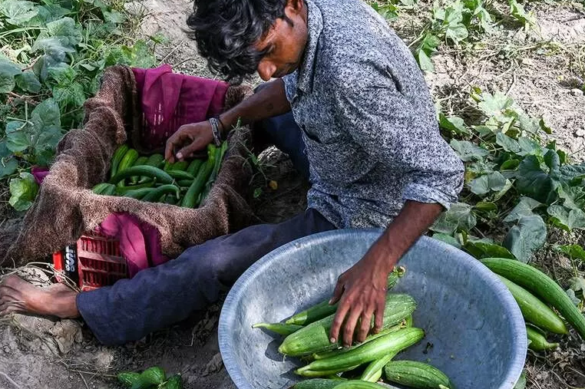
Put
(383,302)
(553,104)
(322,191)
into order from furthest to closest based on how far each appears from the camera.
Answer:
1. (553,104)
2. (322,191)
3. (383,302)

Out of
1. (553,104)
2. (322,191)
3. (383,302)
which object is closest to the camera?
(383,302)

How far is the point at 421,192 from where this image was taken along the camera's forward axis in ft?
8.23

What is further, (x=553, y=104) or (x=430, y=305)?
(x=553, y=104)

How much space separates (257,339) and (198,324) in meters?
0.71

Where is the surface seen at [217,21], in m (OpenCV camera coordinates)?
(-0.23, -0.54, 2.44)

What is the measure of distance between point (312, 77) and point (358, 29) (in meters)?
0.23

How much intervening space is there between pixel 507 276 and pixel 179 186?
1.61 m

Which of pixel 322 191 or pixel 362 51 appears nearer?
pixel 362 51

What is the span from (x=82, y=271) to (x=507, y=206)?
6.32ft

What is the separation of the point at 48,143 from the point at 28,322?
1.07 m

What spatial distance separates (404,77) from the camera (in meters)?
2.71

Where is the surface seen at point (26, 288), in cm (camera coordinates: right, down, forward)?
(-112, 39, 324)

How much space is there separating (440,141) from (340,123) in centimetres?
36

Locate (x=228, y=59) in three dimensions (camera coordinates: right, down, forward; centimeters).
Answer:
(-20, -43, 248)

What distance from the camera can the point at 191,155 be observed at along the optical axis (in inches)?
153

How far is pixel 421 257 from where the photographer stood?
2.78 metres

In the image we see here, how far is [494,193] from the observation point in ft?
11.3

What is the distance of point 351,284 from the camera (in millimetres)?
2573

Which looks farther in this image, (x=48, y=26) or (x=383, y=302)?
(x=48, y=26)

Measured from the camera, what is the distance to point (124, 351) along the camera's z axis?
334 cm

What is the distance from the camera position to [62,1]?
5053 mm

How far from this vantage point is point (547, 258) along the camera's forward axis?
3244 mm
